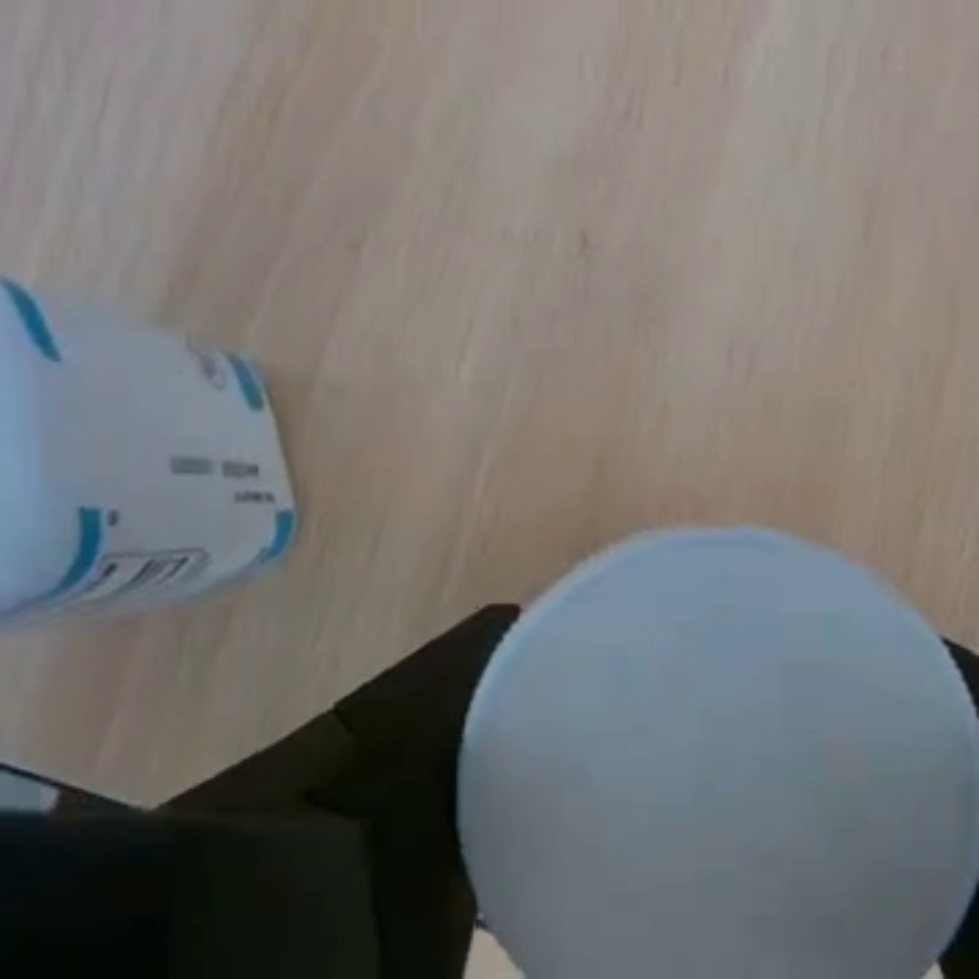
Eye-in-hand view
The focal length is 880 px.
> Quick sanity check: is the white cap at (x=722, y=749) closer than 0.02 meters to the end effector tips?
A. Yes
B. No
B.
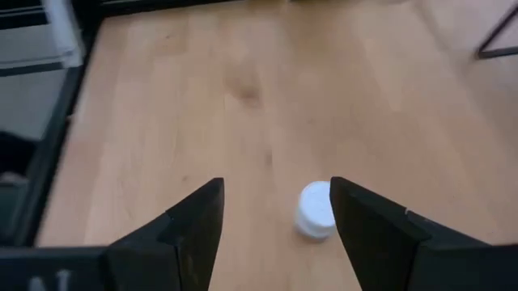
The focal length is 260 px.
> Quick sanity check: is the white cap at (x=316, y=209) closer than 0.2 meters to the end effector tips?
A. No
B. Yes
B.
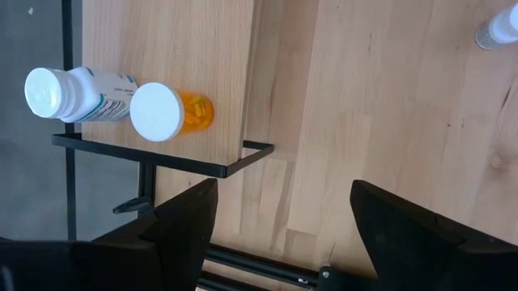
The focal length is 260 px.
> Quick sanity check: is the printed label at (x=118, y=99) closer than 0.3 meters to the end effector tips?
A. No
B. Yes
B.
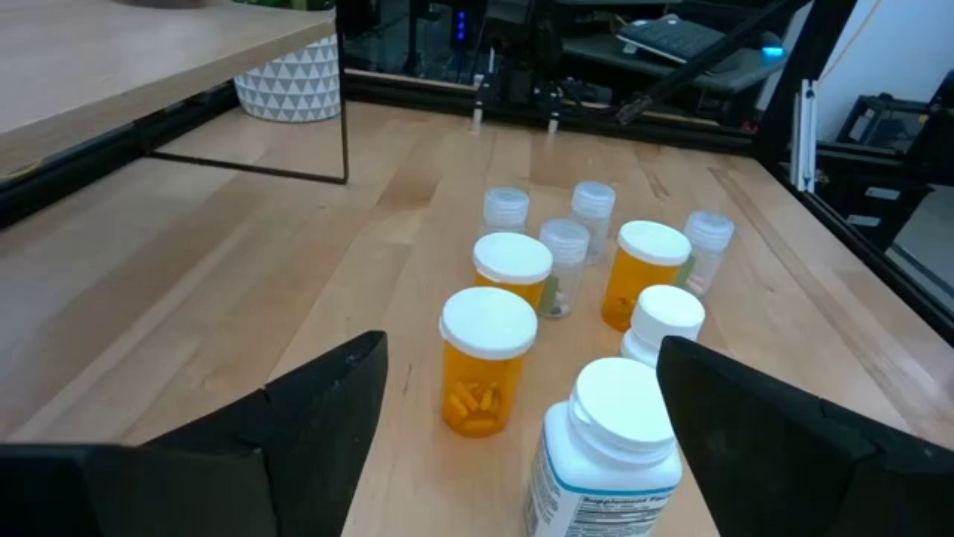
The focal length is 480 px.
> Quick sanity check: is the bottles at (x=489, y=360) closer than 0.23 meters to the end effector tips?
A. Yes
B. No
A.
